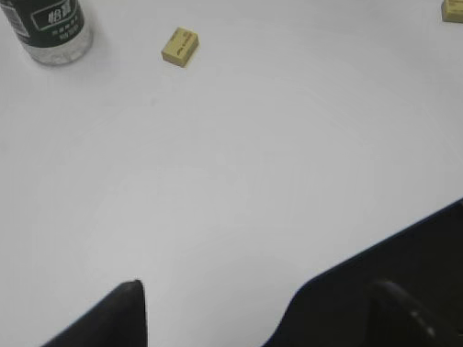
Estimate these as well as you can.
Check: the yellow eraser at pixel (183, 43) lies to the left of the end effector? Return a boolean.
true
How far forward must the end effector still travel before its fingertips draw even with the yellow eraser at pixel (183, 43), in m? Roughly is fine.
0.33
